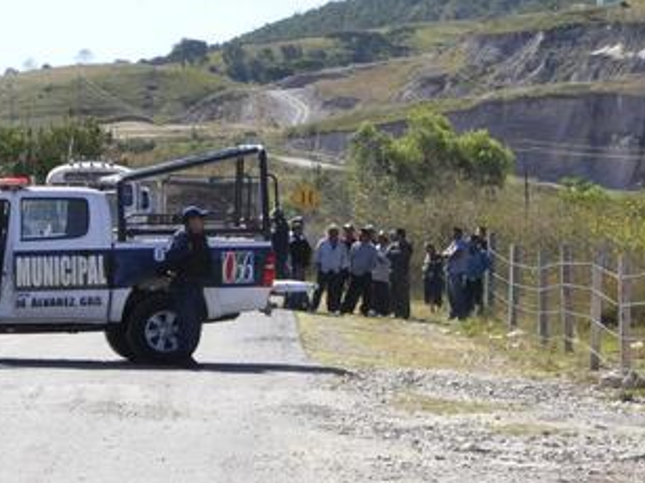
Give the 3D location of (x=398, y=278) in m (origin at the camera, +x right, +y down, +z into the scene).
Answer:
(1.34, 0.65, 35.87)

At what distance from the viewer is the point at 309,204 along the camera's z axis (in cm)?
4685

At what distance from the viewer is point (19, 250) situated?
21.7m

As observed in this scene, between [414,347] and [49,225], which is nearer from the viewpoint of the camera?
[49,225]

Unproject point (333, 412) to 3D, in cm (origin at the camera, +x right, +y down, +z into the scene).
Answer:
(8, 140, 1652)

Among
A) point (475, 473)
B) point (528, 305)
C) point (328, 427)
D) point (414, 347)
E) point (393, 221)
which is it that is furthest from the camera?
point (393, 221)

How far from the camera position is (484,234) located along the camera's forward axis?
1426 inches

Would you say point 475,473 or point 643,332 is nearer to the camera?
point 475,473

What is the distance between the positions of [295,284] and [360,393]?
7.02 metres

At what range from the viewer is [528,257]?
40386 mm

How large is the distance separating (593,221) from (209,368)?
24403mm

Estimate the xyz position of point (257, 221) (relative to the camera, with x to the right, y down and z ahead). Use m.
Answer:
(-0.80, -0.24, 24.71)

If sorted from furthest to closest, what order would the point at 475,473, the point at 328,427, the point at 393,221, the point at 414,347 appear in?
the point at 393,221, the point at 414,347, the point at 328,427, the point at 475,473

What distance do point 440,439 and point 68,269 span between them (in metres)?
7.77

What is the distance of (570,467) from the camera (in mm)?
13417

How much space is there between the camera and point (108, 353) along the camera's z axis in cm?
2329

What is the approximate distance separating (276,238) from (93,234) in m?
6.54

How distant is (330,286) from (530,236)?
925 cm

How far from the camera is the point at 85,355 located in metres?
22.7

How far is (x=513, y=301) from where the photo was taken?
104 ft

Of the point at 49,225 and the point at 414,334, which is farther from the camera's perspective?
the point at 414,334

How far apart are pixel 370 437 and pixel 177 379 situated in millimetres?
4727

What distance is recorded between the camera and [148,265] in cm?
2179
